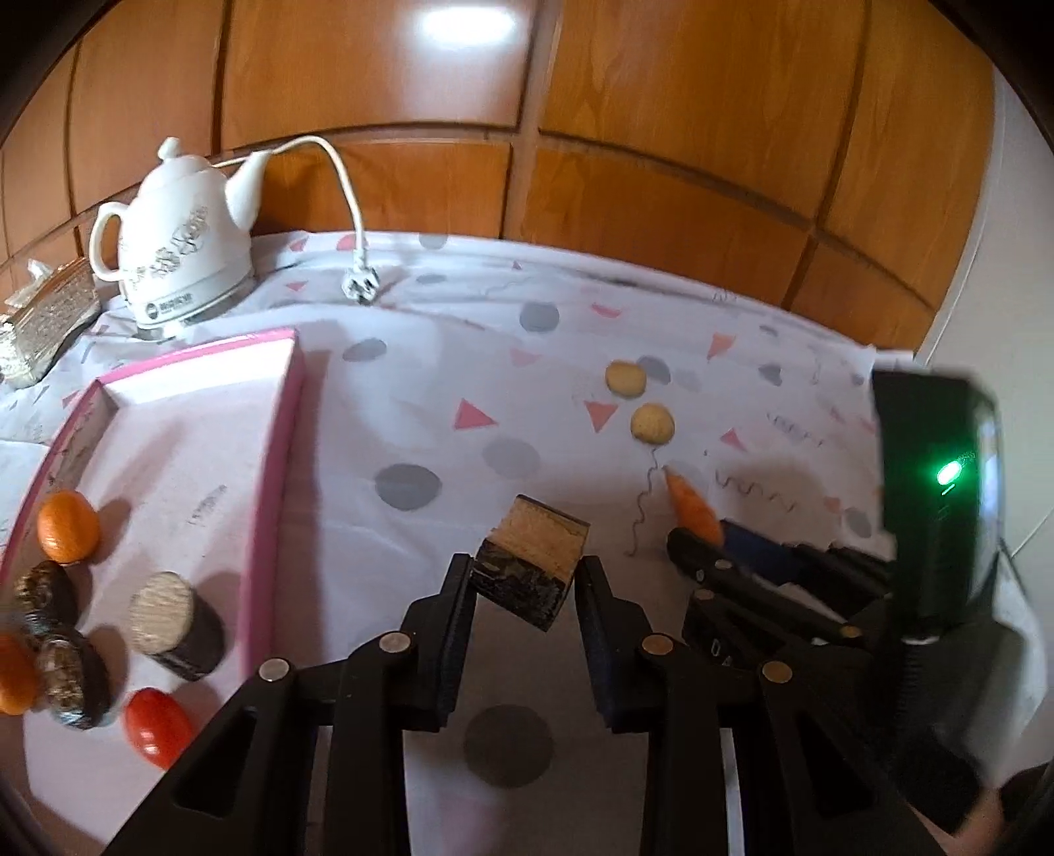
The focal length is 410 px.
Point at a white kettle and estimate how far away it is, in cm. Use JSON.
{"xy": [214, 218], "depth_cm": 23.7}
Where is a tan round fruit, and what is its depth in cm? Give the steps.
Pixel: (653, 423)
Opposite edges: (652, 403), (652, 444)
Size in the image = 444 - 403 = 41 px
Actual size ~ 2.5 cm
Distance = focal length * actual size / size in the image = 410 * 2.5 / 41 = 25.0 cm
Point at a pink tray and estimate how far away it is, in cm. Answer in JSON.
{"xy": [195, 455], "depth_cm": 17.2}
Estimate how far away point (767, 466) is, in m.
0.253
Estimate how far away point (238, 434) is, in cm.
18.7
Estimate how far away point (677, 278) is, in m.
0.423
